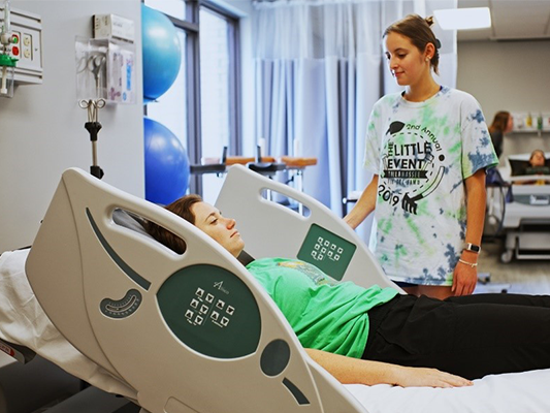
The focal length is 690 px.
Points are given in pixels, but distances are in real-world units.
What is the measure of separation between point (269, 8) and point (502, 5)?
91.0 inches

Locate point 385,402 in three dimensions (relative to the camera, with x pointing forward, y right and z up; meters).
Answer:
(1.31, 0.21, -0.38)

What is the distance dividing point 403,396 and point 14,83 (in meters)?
1.57

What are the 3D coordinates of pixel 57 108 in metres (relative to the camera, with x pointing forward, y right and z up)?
(2.39, -0.74, 0.33)

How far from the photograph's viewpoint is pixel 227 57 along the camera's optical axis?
5107mm

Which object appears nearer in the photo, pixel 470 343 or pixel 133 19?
pixel 470 343

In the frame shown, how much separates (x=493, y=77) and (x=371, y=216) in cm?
423

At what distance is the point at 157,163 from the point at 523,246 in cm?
440

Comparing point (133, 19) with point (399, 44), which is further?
point (133, 19)

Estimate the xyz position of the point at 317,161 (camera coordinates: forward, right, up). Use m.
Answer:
(4.70, 0.29, 0.31)

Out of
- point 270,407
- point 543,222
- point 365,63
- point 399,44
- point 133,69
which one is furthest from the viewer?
point 543,222

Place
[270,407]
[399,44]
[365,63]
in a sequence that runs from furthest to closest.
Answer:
1. [365,63]
2. [399,44]
3. [270,407]

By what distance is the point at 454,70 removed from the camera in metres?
4.28

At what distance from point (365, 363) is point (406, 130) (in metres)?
0.86

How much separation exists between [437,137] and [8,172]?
4.36 feet

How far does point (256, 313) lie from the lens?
4.29ft

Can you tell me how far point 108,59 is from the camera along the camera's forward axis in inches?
98.5

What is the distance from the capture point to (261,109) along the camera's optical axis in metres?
5.00

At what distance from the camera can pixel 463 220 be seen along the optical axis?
6.88ft

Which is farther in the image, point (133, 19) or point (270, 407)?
point (133, 19)

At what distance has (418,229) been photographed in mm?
2080

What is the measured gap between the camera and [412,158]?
81.3 inches

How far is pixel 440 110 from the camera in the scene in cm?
205
